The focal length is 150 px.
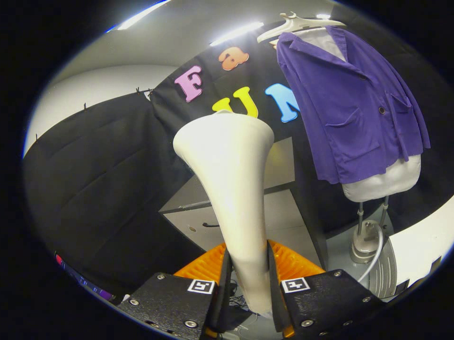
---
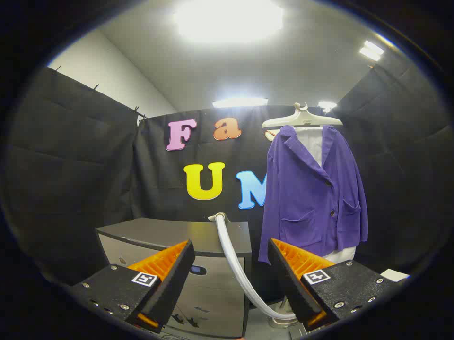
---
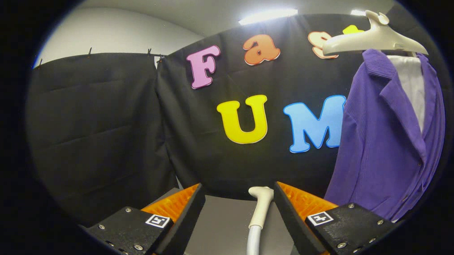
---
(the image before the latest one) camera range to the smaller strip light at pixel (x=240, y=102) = 3107 millimeters.
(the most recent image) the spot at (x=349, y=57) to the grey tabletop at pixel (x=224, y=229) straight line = 1045 millimeters.
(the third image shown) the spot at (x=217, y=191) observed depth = 935 millimeters.
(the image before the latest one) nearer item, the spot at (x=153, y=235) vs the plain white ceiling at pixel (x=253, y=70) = The spot at (x=153, y=235).
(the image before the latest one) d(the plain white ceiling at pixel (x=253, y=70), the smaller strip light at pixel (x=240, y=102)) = 1069 millimeters.
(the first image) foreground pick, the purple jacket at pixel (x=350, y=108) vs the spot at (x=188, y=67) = The purple jacket at pixel (x=350, y=108).
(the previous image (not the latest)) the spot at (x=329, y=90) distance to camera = 2271 millimeters.
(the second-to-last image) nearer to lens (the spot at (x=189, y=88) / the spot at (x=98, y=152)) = The spot at (x=98, y=152).
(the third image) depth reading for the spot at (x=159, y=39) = 1549 millimeters.
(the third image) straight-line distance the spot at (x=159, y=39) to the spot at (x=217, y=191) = 2213 millimeters.
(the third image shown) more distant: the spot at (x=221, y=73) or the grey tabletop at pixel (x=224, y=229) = The spot at (x=221, y=73).
